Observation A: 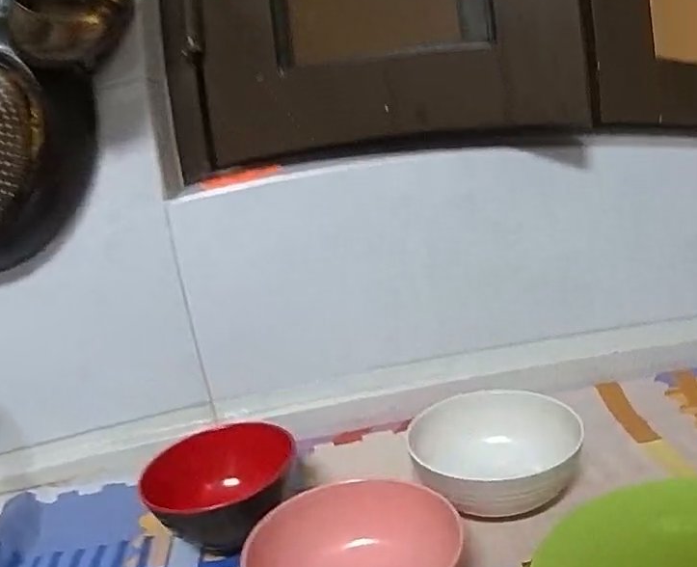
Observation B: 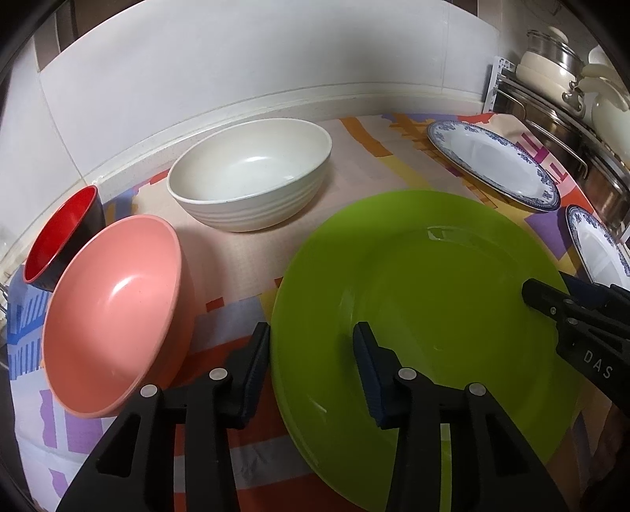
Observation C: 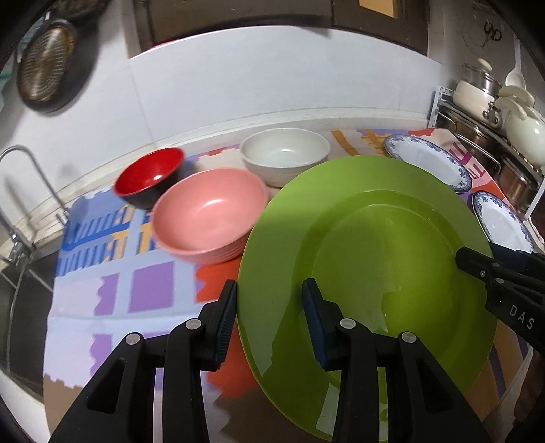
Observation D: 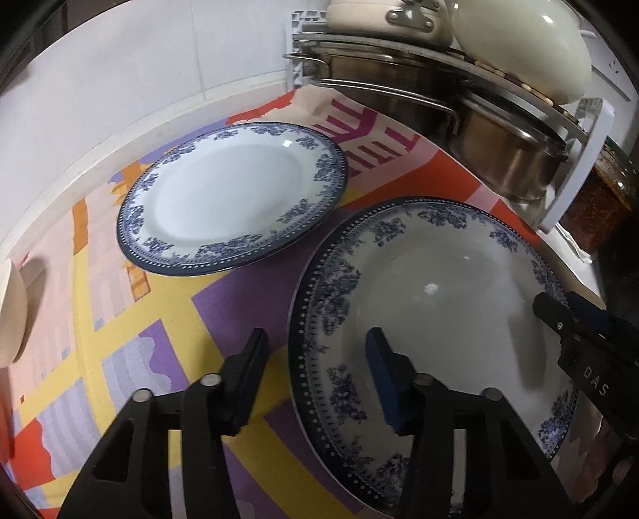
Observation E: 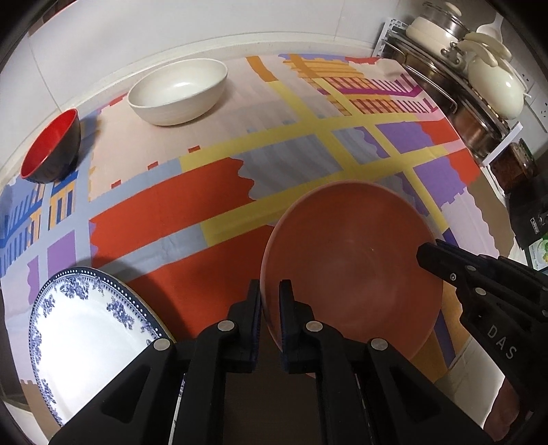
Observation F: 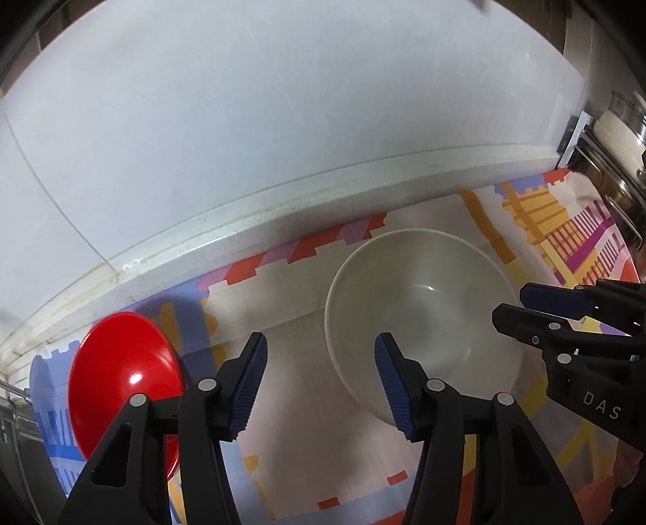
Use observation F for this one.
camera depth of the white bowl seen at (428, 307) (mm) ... 179
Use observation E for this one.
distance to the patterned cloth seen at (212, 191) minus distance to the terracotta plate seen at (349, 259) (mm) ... 35
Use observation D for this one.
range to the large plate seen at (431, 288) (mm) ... 140
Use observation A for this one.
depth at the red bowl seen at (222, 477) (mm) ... 437
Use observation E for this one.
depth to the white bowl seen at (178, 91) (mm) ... 225
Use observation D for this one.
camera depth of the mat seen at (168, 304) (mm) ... 136
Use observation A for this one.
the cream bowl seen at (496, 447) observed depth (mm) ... 440
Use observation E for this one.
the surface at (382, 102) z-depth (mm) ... 284
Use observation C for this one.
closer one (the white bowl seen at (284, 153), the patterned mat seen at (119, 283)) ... patterned mat
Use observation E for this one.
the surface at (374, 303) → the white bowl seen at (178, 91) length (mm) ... 339
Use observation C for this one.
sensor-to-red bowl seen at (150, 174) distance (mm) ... 295
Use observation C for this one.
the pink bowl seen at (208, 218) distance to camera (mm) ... 244
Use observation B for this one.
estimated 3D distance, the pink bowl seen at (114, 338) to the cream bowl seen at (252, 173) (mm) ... 181
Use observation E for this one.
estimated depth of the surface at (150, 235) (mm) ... 164
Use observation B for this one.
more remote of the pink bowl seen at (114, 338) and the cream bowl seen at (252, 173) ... cream bowl
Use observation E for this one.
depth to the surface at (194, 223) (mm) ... 172
